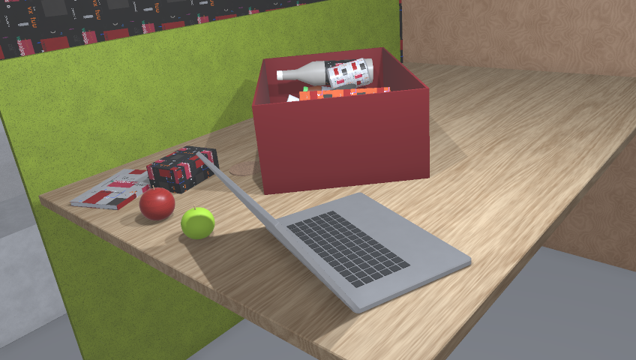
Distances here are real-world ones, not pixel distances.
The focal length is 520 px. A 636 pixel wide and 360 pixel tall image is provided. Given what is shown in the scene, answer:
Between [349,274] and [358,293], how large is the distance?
5.6cm

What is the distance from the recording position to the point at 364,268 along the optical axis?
89.4 cm

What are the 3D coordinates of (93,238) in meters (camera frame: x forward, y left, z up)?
(1.551, 0.672, -0.176)

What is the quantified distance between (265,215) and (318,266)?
107 millimetres

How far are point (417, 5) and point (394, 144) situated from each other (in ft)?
4.68

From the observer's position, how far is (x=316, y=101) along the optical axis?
1.16 metres

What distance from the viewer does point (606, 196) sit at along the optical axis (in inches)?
84.48

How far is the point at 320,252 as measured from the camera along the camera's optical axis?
0.96m

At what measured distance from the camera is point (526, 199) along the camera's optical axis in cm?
110.3

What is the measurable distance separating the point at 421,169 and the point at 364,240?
333 millimetres

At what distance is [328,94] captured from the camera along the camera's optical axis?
3.985ft

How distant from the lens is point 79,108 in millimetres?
1442

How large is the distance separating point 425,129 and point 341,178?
0.746 ft

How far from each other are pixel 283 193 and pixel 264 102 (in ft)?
1.17

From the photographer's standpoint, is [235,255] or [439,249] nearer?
[439,249]

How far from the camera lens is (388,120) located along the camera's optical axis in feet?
3.90

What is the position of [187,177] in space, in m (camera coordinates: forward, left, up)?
(1.305, 0.328, 0.007)

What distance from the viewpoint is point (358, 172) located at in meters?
1.23

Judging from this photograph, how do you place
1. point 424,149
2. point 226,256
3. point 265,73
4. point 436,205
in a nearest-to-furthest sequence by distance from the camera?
point 226,256 → point 436,205 → point 424,149 → point 265,73

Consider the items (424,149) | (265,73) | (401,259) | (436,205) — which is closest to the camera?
(401,259)

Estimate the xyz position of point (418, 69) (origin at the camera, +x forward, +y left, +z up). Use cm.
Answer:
(237.5, -46.2, 50.7)

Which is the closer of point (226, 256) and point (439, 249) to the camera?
point (439, 249)

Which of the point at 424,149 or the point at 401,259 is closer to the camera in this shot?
the point at 401,259
